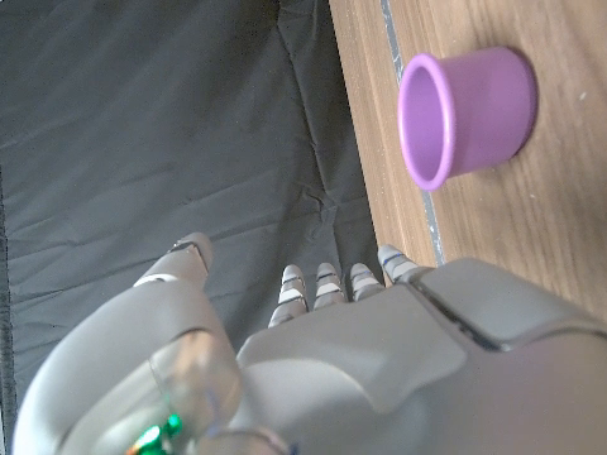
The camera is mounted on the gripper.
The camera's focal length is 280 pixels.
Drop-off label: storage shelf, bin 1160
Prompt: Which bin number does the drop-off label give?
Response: The label gives bin 1160.

Prompt: Is point x=18, y=312 more distant from the camera than 40 centimeters? Answer yes or no.
Response: yes

Prompt: I want to know how far point x=165, y=120 is from the camera. (in cm) Round it. Tell me briefly.
Response: 61 centimeters or so.

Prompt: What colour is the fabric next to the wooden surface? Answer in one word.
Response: Black

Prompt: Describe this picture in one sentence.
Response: A grey robot hand is held near a small purple cup on a wooden surface, with dark fabric beside it.

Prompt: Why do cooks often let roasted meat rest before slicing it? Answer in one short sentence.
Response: Resting helps the meat keep more of its juices when it is cut.

Prompt: I wonder if point x=529, y=235 is further away from the camera than the purple cup at x=467, y=113. Answer yes or no.
Response: yes

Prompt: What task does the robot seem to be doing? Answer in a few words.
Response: Reaching for a cup

Prompt: From the purple cup at x=467, y=113, how far is point x=165, y=120? (in cm) Round it. Tell me briefly.
Response: approx 63 centimeters

